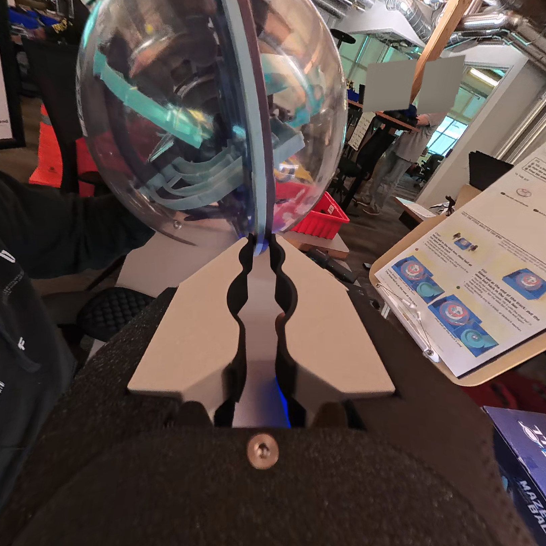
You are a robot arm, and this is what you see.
- Please compare the spot at pixel 64,217 and the maze ball @ 165,96 and say which is nearer to the camera.
- the maze ball @ 165,96
- Is it the spot at pixel 266,140 or the spot at pixel 26,174 that's closer to the camera?
- the spot at pixel 266,140
- I want to know how far the spot at pixel 438,42 is from the camera. A rough figure will do.
- ~140 in
- Depth of the spot at pixel 378,29 from the viewer? A rough figure will do.
- ~191 in
- Depth of the spot at pixel 422,323 from the viewer? A rough figure will do.
- ~23 in
